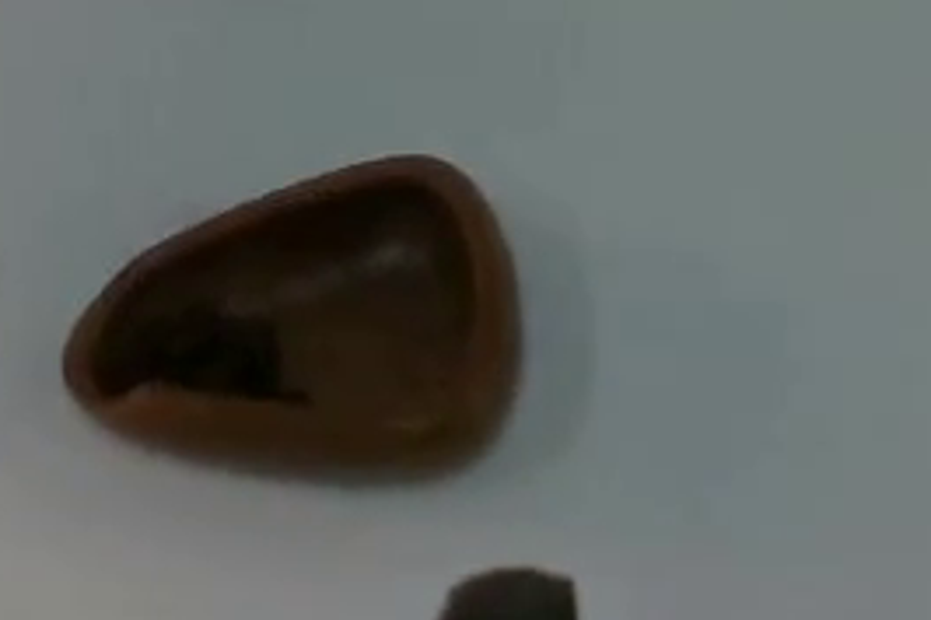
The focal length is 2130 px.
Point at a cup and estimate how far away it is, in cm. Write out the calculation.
Location: (302, 317)
Edge pixels: (82, 317), (519, 317)
Apparent size = 519 − 82 = 437 px
True size ≈ 9.4 cm
Distance from the camera = focal length × true size ÷ apparent size = 2130 × 9.4 ÷ 437 = 45.8 cm
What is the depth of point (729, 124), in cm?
50.7
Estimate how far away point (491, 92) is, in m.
0.52
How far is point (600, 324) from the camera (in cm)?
47.0
